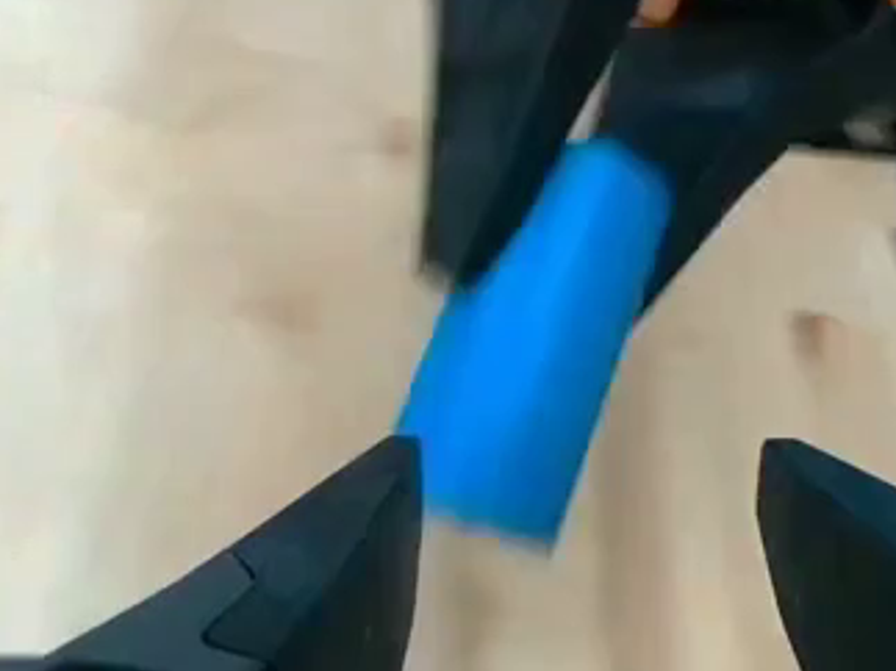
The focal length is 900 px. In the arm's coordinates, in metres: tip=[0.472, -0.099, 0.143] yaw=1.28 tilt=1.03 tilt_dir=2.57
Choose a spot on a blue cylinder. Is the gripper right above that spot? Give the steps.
Blue cylinder: pixel (514, 372)
Spot straight below the gripper: (514, 556)
Offset right in the image ≈ -0.004 m
Offset up in the image ≈ 0.023 m
Image right, in the arm's axes = (cos(yaw), sin(yaw)) = (cos(1.28), sin(1.28)) = (0.287, 0.958)
Image up, in the arm's axes = (-sin(yaw), cos(yaw)) = (-0.958, 0.287)
Move = offset right × image right + offset up × image up = -0.004 × (0.287, 0.958) + 0.023 × (-0.958, 0.287) = (-0.023, 0.003) m
New position = tip + move = (0.472, -0.099) + (-0.023, 0.003) = (0.449, -0.096) m
Distance to move = √((-0.023)² + 0.003²) = 0.023 m
Lined up (within 0.02 m)? 0.023 ≥ 0.02, so no
